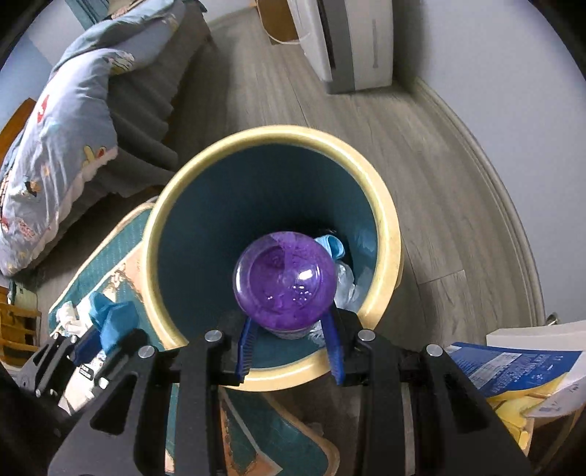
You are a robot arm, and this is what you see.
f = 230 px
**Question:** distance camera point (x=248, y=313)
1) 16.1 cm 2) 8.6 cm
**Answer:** 2

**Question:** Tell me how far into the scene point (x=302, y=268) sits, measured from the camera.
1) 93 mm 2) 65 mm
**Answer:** 1

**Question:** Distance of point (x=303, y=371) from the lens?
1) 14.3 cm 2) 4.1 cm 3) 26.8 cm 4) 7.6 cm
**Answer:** 1

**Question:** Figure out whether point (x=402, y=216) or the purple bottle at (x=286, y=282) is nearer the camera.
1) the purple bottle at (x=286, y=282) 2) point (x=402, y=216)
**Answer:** 1

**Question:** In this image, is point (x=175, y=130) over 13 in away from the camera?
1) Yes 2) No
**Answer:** 1

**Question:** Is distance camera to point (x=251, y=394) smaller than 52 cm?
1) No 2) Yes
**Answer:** 2

